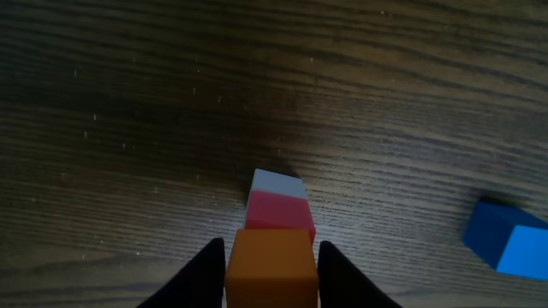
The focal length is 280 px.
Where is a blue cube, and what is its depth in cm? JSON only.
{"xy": [507, 233], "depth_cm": 13.0}
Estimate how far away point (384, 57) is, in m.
0.14
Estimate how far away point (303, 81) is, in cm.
13.8
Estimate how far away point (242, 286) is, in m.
0.07
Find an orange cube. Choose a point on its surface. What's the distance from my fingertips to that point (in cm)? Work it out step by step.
Where the fingertips would meet: pixel (268, 257), depth ≈ 9.6 cm
Orange cube: pixel (271, 278), depth ≈ 7.4 cm
Ahead = object depth - fingertip depth = 7.4 - 9.6 = -2.2 cm
Right of the fingertips ≈ 0.1 cm
Down from the fingertips ≈ -0.2 cm
Straight-line distance = √(ahead² + right² + down²) = √((-2.2)² + 0.1² + (-0.2)²) = 2.2 cm
